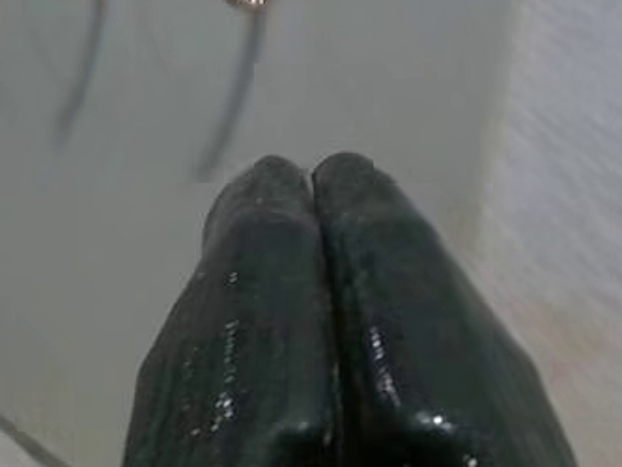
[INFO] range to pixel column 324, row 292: 69 millimeters
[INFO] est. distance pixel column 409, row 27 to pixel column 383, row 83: 12 millimeters
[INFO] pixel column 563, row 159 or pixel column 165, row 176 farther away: pixel column 165, row 176
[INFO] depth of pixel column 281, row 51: 156 millimeters
